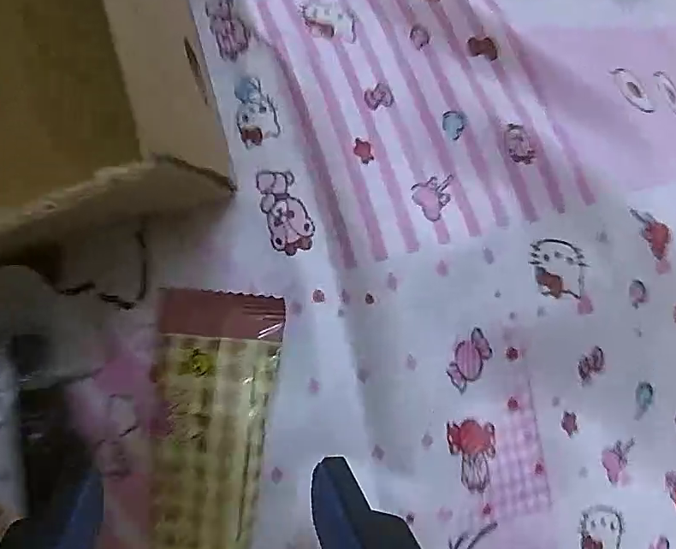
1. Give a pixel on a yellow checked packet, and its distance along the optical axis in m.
[216, 454], 0.134 m
